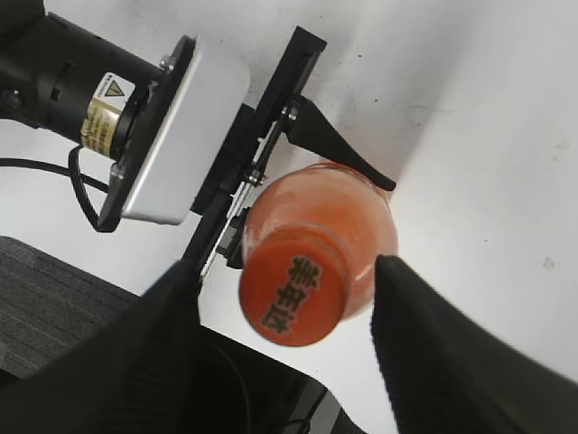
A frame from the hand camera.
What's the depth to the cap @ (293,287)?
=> ~11.2 cm
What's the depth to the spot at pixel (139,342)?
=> ~7.9 cm
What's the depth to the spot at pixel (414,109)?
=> ~33.2 cm
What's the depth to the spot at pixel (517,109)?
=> ~31.8 cm
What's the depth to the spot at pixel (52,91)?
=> ~21.4 cm
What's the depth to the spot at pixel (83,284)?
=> ~120.8 cm
